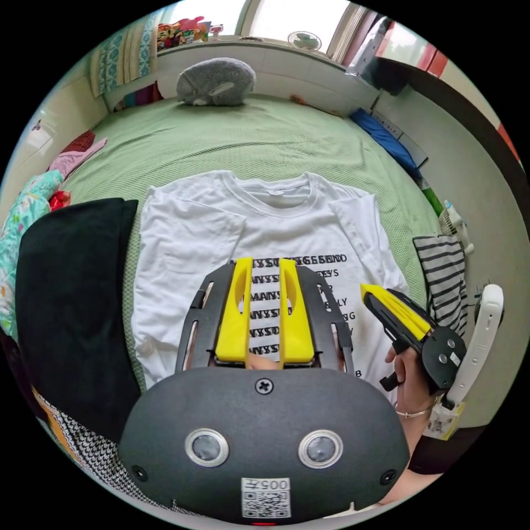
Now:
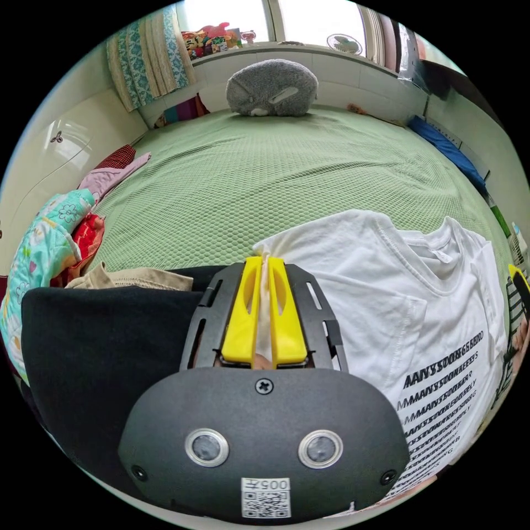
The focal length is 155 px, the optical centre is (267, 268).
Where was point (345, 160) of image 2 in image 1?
[238, 141]
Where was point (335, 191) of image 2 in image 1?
[213, 162]
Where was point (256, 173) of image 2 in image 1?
[170, 155]
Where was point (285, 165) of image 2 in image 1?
[190, 148]
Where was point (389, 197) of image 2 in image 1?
[255, 163]
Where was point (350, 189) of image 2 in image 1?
[225, 160]
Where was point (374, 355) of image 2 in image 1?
[201, 242]
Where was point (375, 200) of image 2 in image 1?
[240, 165]
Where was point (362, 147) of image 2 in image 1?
[268, 131]
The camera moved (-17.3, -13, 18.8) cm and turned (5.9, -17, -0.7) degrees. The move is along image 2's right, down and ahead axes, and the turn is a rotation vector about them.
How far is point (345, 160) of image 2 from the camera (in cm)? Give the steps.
Match in image 1: (238, 141)
Lens distortion: too large to triangulate
Estimated depth ≈ 33.6 cm
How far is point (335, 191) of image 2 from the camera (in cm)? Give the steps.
Match in image 1: (213, 162)
Lens distortion: too large to triangulate
Estimated depth ≈ 27.0 cm
